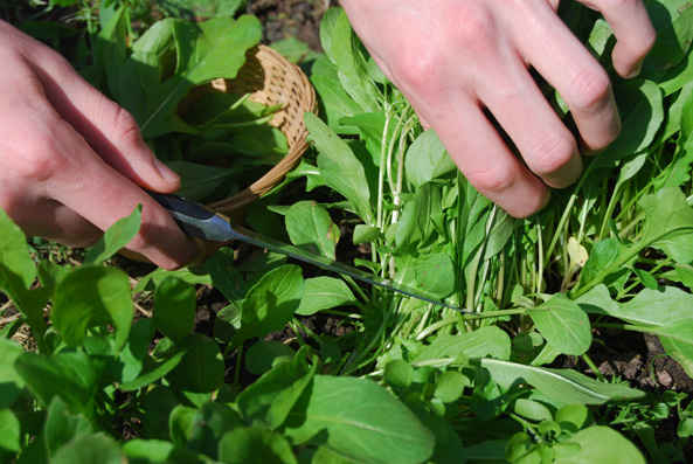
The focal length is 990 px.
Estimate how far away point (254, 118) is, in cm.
62.1
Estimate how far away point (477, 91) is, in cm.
39.4
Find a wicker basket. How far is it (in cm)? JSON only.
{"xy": [288, 118], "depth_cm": 61.1}
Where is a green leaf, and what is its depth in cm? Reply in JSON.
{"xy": [558, 382], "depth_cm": 41.2}
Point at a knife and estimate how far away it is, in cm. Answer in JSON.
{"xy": [228, 230], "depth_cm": 43.3}
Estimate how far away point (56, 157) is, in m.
0.39
